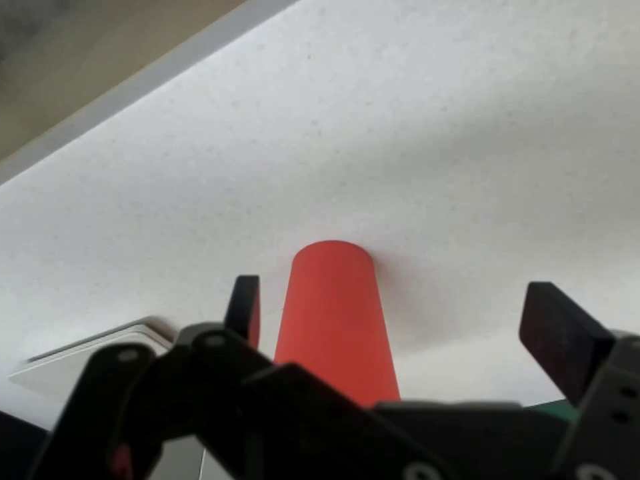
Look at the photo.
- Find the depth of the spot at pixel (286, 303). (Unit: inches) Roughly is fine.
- About 13 in.
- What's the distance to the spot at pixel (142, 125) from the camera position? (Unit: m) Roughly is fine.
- About 0.27 m.
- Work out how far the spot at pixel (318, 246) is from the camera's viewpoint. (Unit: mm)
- About 338 mm.
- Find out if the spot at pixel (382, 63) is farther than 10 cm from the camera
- Yes.
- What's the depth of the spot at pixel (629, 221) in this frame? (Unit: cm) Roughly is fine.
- About 32 cm.
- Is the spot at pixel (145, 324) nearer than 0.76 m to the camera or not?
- Yes.
